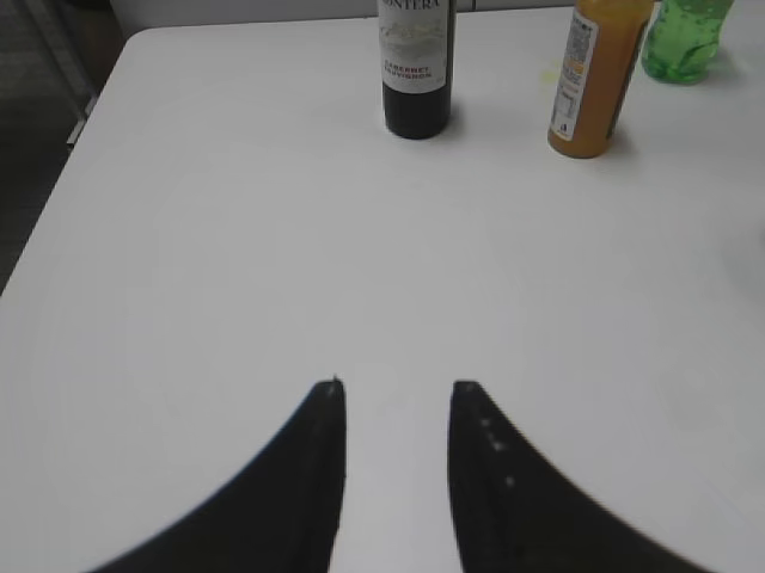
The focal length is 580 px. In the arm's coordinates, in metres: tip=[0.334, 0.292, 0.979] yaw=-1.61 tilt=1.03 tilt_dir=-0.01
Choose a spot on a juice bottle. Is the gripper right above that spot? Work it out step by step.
Juice bottle: pixel (606, 26)
Where the gripper would land: below the image
Gap right in the image ≈ 0.143 m
Gap up in the image ≈ 0.337 m
Image right, in the arm's axes = (cos(yaw), sin(yaw)) = (cos(-1.61), sin(-1.61)) = (-0.039, -0.999)
Image up, in the arm's axes = (-sin(yaw), cos(yaw)) = (0.999, -0.039)
Move = gap right × image right + gap up × image up = 0.143 × (-0.039, -0.999) + 0.337 × (0.999, -0.039) = (0.331, -0.156) m
Goal = tip + move = (0.334, 0.292) + (0.331, -0.156) = (0.665, 0.136) m
Distance to move = √(0.331² + (-0.156)²) = 0.366 m
Lined up (within 0.02 m)? 0.366 ≥ 0.02, so no
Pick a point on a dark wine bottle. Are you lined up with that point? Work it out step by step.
Dark wine bottle: pixel (415, 26)
Where the gripper would land: below the image
Gap right in the image ≈ 0.011 m
Gap up in the image ≈ 0.361 m
Image right, in the arm's axes = (cos(yaw), sin(yaw)) = (cos(-1.61), sin(-1.61)) = (-0.039, -0.999)
Image up, in the arm's axes = (-sin(yaw), cos(yaw)) = (0.999, -0.039)
Move = gap right × image right + gap up × image up = 0.011 × (-0.039, -0.999) + 0.361 × (0.999, -0.039) = (0.360, -0.025) m
Goal = tip + move = (0.334, 0.292) + (0.360, -0.025) = (0.694, 0.267) m
Distance to move = √(0.360² + (-0.025)²) = 0.361 m
Lined up (within 0.02 m)? 0.361 ≥ 0.02, so no
